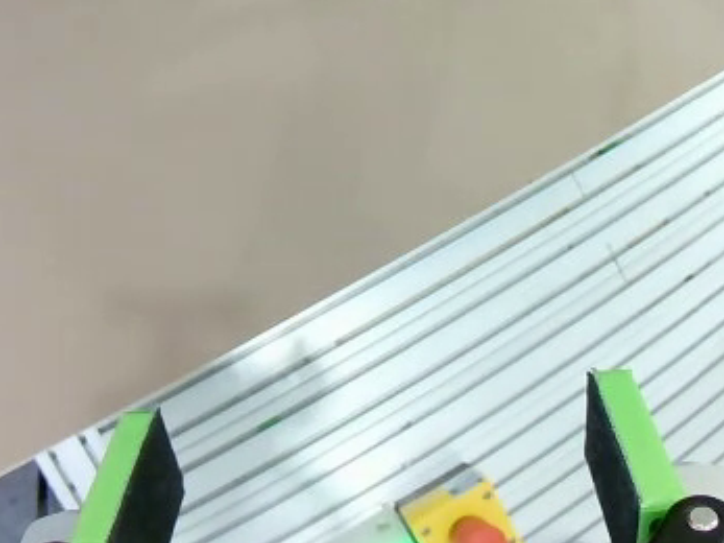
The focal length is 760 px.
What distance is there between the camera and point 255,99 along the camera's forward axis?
1.568 ft

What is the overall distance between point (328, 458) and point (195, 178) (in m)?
0.277

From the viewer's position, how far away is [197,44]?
1.544 feet

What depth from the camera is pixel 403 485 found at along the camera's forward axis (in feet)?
2.092

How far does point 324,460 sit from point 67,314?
26.4 cm

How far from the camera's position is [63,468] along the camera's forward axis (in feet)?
1.906

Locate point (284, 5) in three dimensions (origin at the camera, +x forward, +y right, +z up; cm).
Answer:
(48.2, -5.2, 17.7)

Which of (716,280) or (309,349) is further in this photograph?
(716,280)

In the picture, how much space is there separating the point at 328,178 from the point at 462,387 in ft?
0.829

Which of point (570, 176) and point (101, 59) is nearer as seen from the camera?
point (101, 59)

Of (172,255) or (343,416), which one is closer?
(172,255)

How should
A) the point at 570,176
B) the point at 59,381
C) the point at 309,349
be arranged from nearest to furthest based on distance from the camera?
the point at 59,381 < the point at 309,349 < the point at 570,176

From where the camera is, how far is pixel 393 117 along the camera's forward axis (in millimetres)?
496

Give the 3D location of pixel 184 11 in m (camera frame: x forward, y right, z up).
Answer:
(0.469, -0.118, 0.169)

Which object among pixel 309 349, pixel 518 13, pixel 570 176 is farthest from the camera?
pixel 570 176

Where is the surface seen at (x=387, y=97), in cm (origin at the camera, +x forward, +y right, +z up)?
(49.5, 1.7, 11.6)

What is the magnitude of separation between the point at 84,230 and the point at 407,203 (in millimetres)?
210

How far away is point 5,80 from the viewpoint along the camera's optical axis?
444 millimetres

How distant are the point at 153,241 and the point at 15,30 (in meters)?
0.169

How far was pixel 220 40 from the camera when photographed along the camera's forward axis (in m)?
0.473

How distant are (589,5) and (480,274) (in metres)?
0.247

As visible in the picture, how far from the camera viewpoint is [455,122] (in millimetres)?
505

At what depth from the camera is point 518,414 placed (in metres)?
0.660
